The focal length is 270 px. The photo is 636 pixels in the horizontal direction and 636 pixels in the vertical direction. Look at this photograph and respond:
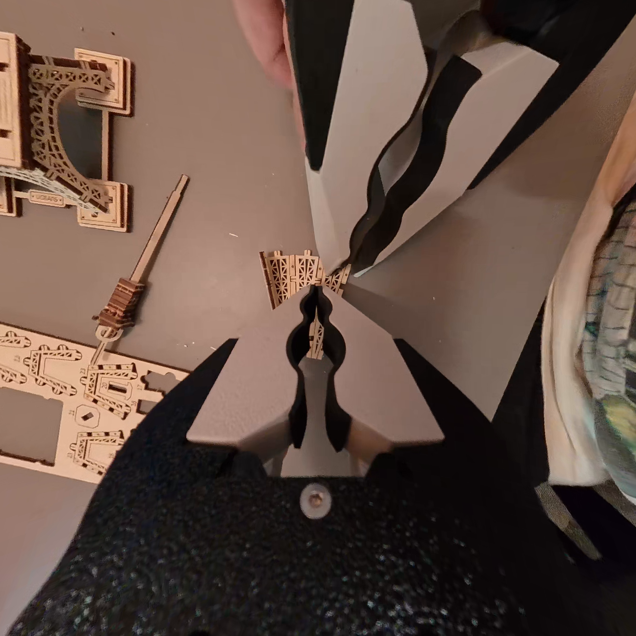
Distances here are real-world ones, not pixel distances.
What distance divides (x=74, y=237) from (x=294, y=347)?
0.149 meters

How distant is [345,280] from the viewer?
0.156 meters

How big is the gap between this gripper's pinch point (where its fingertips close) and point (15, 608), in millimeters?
315

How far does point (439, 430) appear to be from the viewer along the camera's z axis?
0.219ft

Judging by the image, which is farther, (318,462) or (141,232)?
(318,462)

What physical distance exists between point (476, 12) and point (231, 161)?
115mm

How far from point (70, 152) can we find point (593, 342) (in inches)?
13.93

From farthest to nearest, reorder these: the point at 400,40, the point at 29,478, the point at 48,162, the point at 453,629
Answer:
the point at 29,478 → the point at 48,162 → the point at 400,40 → the point at 453,629

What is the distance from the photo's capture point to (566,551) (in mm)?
275

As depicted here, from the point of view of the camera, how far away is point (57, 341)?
157 millimetres

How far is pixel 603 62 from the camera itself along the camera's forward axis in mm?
140

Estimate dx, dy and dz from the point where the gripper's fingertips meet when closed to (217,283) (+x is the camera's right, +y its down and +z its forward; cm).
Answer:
(-5.9, -0.6, 0.3)

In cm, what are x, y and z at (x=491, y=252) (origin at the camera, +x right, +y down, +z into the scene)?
(10.2, -3.8, 15.6)

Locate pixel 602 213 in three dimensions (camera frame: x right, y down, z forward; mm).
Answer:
(186, -68, 175)

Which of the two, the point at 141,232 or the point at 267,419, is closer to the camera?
the point at 267,419

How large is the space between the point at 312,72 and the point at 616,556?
19.63 inches

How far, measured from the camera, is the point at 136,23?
13.3 centimetres

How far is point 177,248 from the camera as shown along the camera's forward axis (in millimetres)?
152

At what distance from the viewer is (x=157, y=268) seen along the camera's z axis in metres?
0.154

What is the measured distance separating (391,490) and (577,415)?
26.8cm

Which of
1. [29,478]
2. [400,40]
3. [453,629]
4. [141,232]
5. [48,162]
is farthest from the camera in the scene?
[29,478]

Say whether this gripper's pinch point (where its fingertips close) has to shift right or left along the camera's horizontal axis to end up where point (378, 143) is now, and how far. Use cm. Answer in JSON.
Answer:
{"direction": "right", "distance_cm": 1.9}

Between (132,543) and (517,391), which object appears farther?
(517,391)

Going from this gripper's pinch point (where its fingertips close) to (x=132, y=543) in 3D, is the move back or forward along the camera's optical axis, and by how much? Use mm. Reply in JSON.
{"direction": "back", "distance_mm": 108}

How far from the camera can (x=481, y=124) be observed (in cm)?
8.7

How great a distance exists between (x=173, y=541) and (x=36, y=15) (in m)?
0.235

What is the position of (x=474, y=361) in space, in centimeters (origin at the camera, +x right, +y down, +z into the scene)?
(9.8, 2.8, 16.8)
